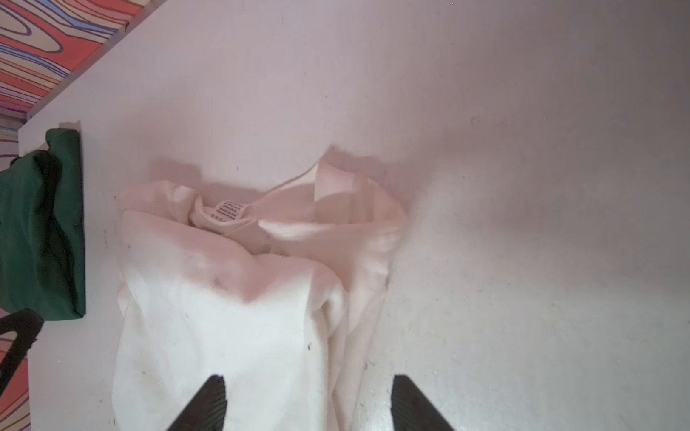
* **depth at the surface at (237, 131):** 8.7 inches.
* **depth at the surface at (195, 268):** 6.7 inches.
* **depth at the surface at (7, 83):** 15.3 inches.
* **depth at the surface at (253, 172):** 8.4 inches.
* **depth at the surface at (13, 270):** 13.2 inches.
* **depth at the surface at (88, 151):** 12.9 inches.
